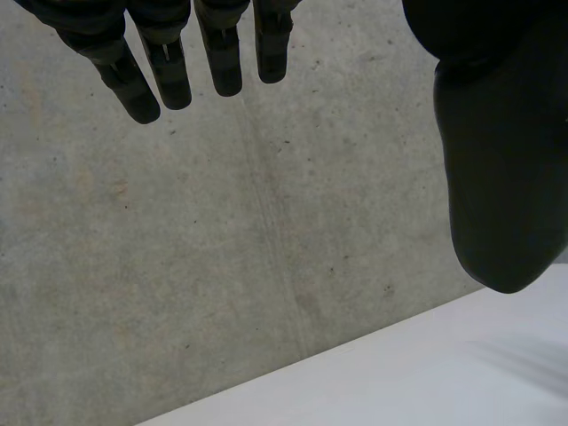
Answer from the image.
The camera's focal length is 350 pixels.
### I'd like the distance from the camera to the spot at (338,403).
50.3 cm

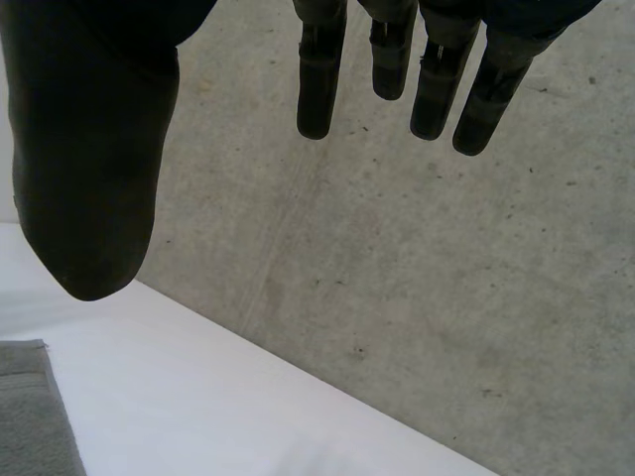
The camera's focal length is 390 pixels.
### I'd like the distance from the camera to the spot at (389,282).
64.3 cm

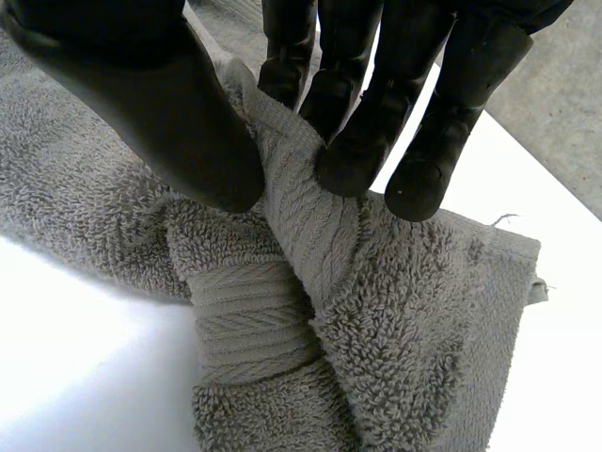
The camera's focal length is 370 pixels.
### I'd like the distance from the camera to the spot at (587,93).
50.4 cm

